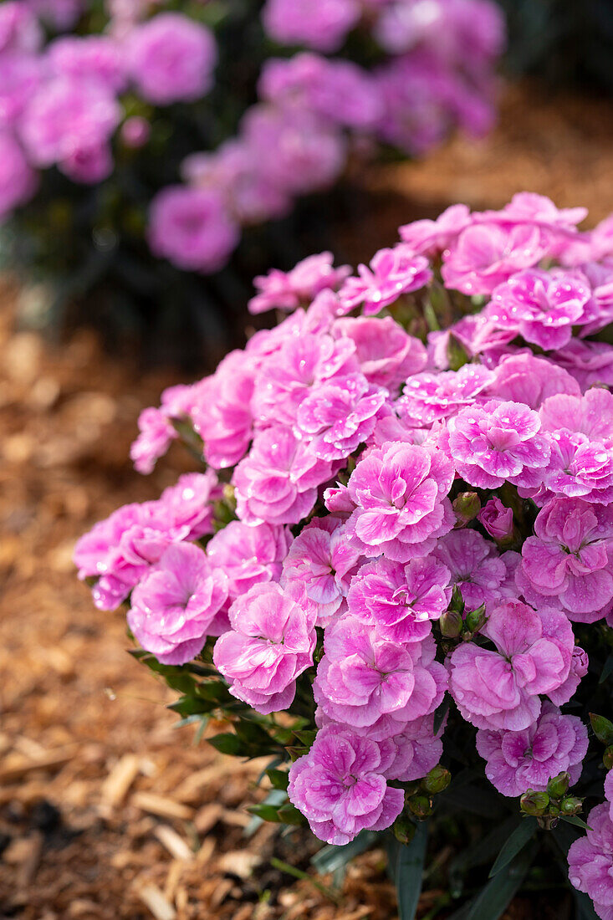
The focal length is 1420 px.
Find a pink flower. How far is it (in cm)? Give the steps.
Position in the image: (267, 646)
Edges: (253, 707), (278, 585)
Apparent size = √((278 - 253)² + (707 - 585)²) = 125 px
Physical size ≈ 3.7 cm
Depth = focal length · physical size / apparent size = 1420 · 3.7 / 125 = 42.0 cm
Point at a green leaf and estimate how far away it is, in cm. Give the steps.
Position in the image: (341, 853)
Edges: (314, 866), (375, 835)
Apparent size = √((375 - 314)² + (866 - 835)²) = 68 px
Physical size ≈ 2.3 cm
Depth = focal length · physical size / apparent size = 1420 · 2.3 / 68 = 48.0 cm
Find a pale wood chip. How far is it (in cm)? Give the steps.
Position in the image: (161, 806)
Edges: (131, 798), (192, 815)
Apparent size = √((192 - 131)² + (815 - 798)²) = 63 px
Physical size ≈ 2.7 cm
Depth = focal length · physical size / apparent size = 1420 · 2.7 / 63 = 60.9 cm
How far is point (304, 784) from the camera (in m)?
0.409
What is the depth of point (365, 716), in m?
0.405
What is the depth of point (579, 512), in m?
0.416
